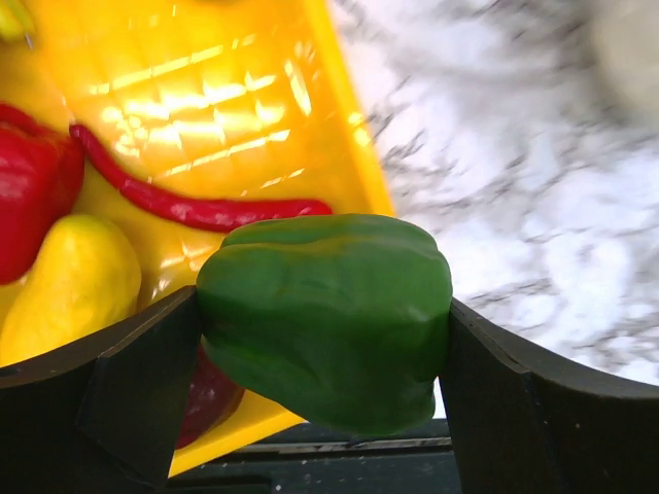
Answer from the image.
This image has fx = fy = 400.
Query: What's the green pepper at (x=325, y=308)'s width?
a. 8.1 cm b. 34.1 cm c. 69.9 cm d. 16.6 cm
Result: a.
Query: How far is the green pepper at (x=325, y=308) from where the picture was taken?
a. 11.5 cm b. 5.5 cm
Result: a.
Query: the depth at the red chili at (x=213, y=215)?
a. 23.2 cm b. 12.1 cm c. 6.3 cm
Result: a.
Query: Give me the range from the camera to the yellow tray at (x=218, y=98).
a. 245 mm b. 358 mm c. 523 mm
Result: a.
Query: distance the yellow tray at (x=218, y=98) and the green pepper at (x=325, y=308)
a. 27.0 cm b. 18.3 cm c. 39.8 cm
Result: b.
